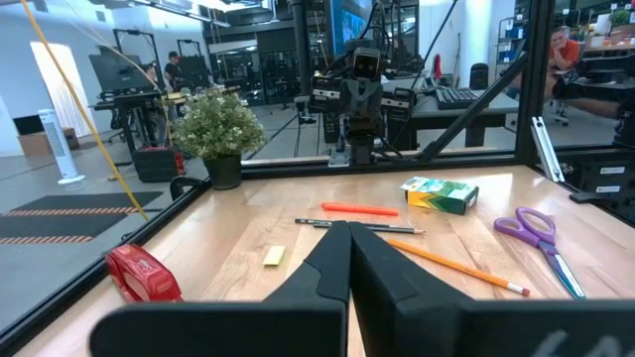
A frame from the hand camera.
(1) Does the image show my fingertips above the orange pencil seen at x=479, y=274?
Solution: yes
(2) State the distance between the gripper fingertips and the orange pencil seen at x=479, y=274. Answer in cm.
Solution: 32.2
